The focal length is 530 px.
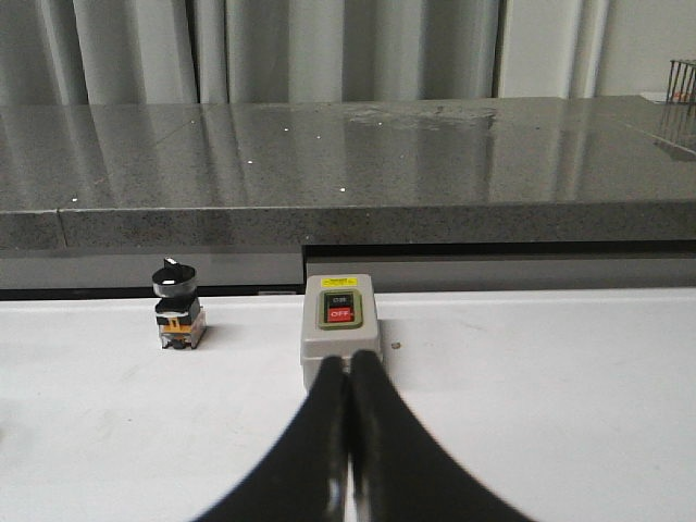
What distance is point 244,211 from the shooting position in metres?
0.506

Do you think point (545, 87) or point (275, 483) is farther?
point (545, 87)

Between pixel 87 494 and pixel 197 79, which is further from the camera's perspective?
pixel 197 79

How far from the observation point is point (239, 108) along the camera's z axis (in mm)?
1013

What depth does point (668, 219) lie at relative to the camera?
0.513 metres

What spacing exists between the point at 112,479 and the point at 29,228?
277 mm

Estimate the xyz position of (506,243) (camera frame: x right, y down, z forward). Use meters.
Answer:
(0.163, -0.005, 0.542)

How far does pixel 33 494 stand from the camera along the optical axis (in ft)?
1.073

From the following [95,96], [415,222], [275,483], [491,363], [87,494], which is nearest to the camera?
[275,483]

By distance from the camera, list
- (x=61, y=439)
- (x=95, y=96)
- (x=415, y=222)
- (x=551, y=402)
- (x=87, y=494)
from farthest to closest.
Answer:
1. (x=95, y=96)
2. (x=415, y=222)
3. (x=551, y=402)
4. (x=61, y=439)
5. (x=87, y=494)

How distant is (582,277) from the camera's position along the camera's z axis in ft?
1.818

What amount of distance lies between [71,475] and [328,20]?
89.2 cm

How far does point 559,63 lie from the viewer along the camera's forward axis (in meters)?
1.066

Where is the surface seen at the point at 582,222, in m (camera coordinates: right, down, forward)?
(0.227, -0.025, 0.514)

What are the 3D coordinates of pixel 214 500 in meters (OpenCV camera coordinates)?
(-0.077, 0.151, 0.322)

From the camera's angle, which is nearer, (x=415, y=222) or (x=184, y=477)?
(x=184, y=477)

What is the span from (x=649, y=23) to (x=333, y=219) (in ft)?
2.949

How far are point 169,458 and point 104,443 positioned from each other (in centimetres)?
4.9

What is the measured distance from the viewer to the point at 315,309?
0.423m

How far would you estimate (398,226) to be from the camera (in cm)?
51.4

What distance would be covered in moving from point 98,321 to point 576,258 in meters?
0.471

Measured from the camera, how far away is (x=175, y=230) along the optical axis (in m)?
0.511

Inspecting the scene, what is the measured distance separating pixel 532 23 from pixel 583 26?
0.326ft
